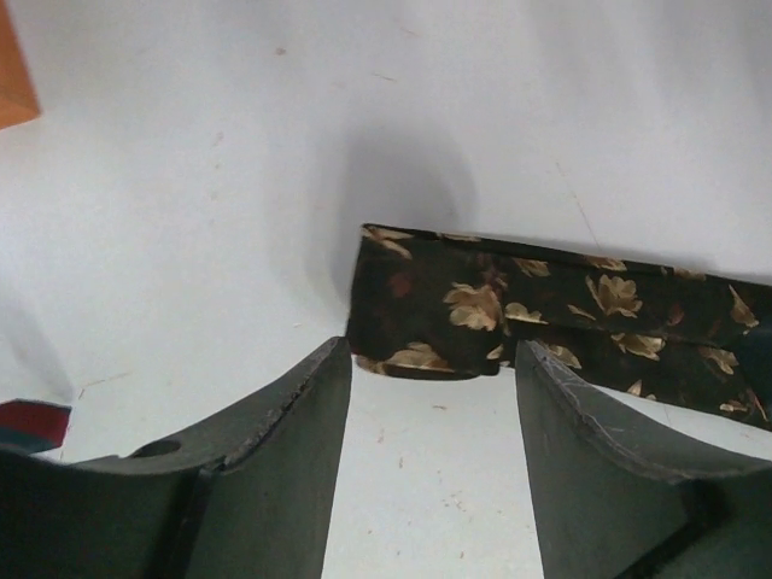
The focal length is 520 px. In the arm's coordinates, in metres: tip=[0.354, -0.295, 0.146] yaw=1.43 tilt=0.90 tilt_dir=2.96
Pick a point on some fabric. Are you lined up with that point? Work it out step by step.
Fabric: at (705, 343)
Where the gripper would land, going straight down: (420, 333)
Offset right in the image ~ 0.157 m
Offset up in the image ~ -0.008 m
Image right, in the arm's axes = (cos(yaw), sin(yaw)) = (cos(1.43), sin(1.43)) = (0.140, 0.990)
Image up, in the arm's axes = (-sin(yaw), cos(yaw)) = (-0.990, 0.140)
Move = offset right * image right + offset up * image up = 0.157 * (0.140, 0.990) + (-0.008) * (-0.990, 0.140) = (0.030, 0.154) m
New position = tip + move = (0.354, -0.295) + (0.030, 0.154) = (0.384, -0.141) m
Distance to move = sqrt(0.030**2 + 0.154**2) = 0.157 m
Lined up (within 0.02 m)? 0.157 >= 0.02, so no
